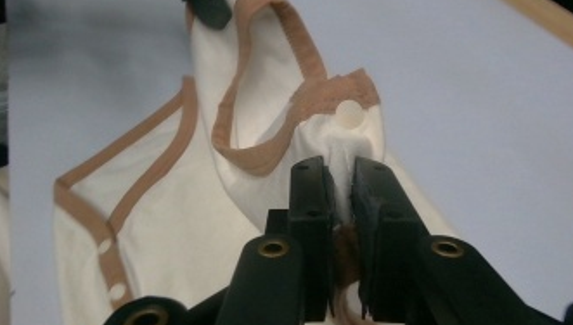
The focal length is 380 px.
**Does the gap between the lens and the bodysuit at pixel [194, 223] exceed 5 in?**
Yes.

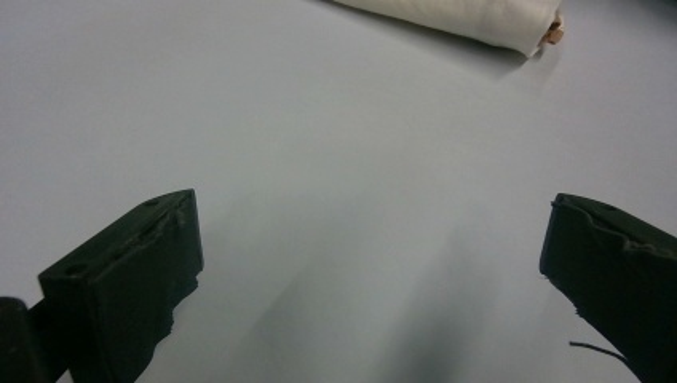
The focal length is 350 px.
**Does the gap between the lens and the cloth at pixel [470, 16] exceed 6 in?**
Yes.

